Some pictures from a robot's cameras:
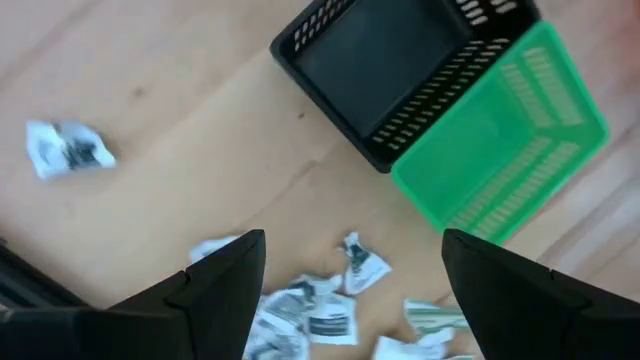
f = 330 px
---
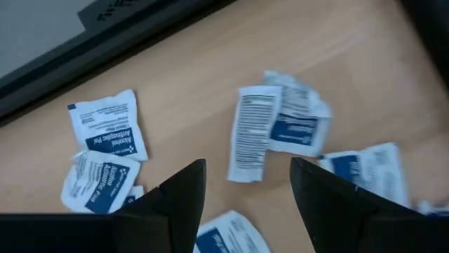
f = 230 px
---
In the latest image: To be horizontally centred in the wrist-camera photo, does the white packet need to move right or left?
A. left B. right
B
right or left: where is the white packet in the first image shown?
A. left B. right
A
